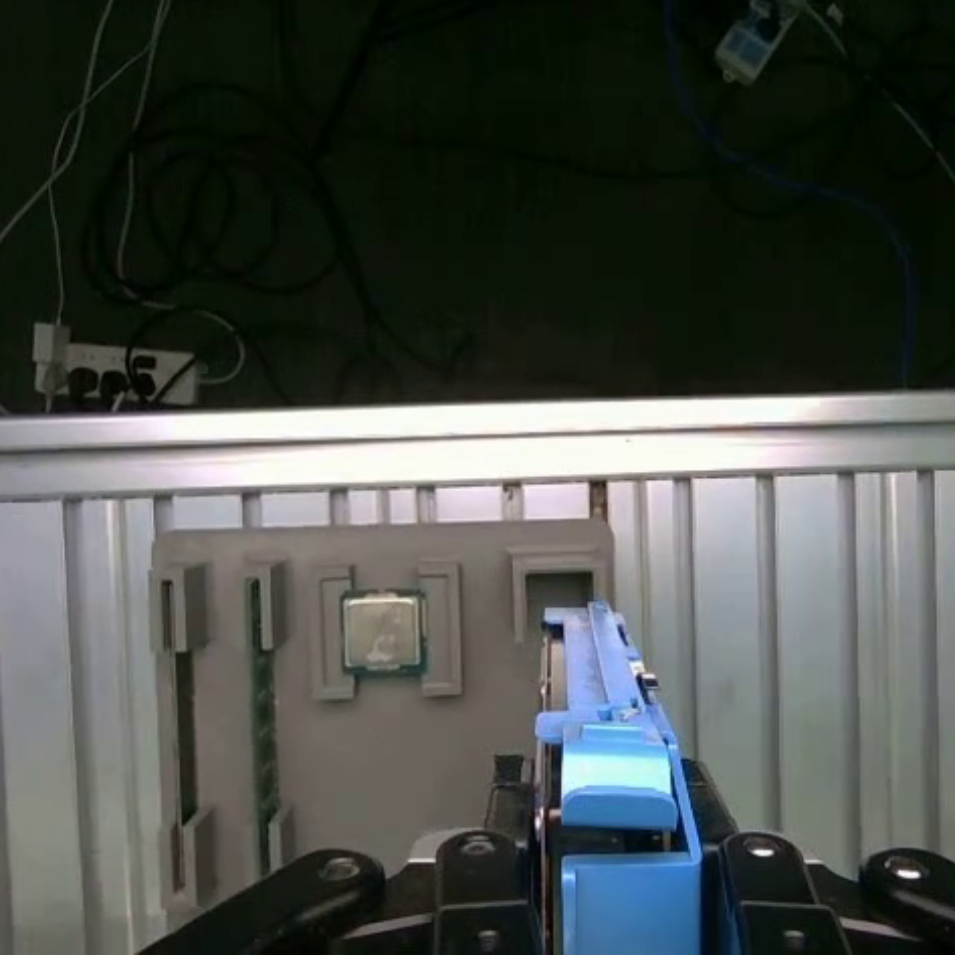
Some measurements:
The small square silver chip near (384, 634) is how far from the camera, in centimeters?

34.9

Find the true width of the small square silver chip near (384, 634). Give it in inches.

1.3

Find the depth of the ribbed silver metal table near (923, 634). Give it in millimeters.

387

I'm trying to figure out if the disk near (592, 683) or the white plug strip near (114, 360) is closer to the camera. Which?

disk

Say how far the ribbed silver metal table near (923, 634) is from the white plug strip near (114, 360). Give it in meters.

1.142

